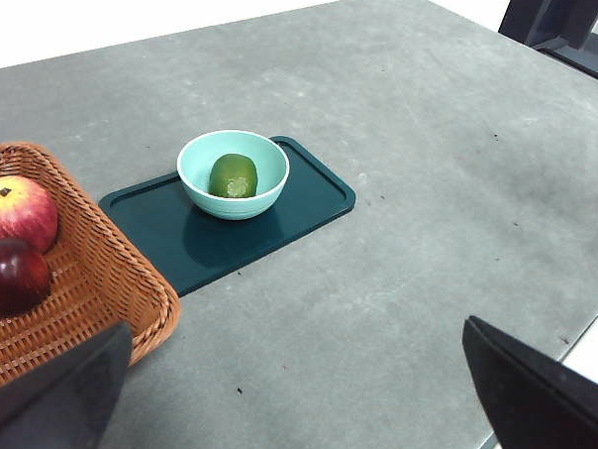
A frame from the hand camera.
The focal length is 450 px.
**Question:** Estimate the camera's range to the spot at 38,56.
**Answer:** Approx. 70.2 centimeters.

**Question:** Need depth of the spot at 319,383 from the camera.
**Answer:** Approx. 38.5 centimeters.

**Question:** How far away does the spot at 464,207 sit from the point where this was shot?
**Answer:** Approx. 56.4 centimeters.

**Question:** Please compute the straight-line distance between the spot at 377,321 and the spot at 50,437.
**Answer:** Approx. 37.0 centimeters.

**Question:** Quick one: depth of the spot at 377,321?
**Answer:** Approx. 43.4 centimeters.

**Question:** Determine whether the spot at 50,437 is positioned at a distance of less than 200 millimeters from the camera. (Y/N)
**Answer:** Y.

